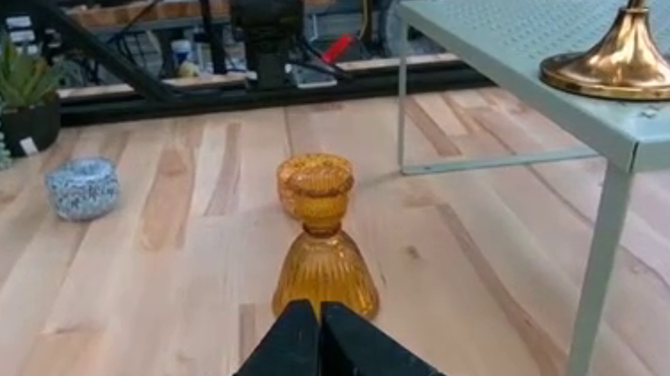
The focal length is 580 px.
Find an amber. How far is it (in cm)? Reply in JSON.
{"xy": [323, 275], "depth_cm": 36.9}
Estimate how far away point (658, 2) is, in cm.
39.8
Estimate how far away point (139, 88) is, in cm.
74.5
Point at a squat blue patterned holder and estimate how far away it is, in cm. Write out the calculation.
Pixel: (82, 184)
Opposite edges: (49, 189), (118, 189)
Apparent size = 118 − 49 = 69 px
Real size ≈ 6.0 cm
Depth = focal length × real size / apparent size = 580 × 6.0 / 69 = 50.4 cm
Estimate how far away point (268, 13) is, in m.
0.671
